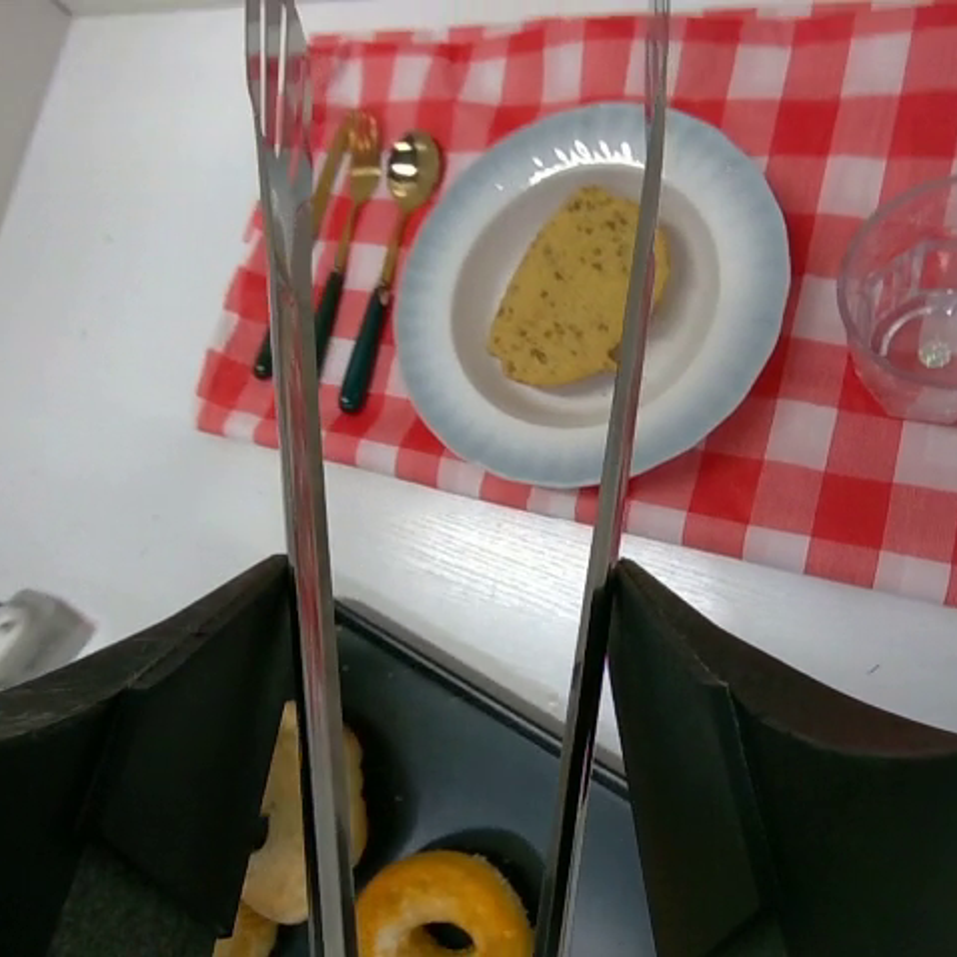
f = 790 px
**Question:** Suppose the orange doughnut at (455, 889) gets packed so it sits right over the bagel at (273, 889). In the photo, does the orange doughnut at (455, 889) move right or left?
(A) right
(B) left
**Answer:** (B)

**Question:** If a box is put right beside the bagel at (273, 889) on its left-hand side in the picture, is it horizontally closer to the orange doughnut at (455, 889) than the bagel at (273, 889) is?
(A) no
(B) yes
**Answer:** (A)

